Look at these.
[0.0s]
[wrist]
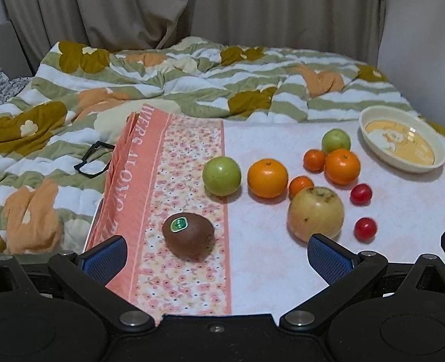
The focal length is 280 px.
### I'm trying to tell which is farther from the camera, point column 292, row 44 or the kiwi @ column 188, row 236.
point column 292, row 44

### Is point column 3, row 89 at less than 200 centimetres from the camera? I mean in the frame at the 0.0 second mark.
yes

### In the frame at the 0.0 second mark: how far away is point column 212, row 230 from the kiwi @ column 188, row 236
3 centimetres

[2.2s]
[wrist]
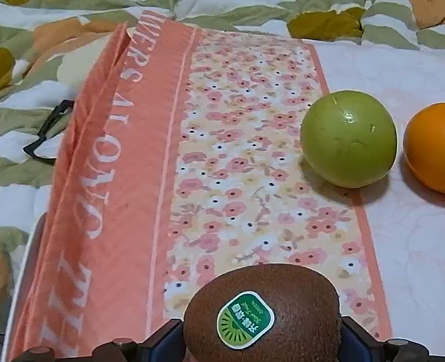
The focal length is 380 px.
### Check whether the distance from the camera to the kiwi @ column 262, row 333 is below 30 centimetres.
yes

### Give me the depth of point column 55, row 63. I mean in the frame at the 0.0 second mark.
97 centimetres

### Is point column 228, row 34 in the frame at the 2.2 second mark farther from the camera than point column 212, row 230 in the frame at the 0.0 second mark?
yes

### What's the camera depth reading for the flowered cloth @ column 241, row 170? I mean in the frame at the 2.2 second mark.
23 centimetres

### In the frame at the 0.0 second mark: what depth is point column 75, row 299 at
7 centimetres

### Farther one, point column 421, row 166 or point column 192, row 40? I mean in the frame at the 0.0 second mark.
point column 192, row 40

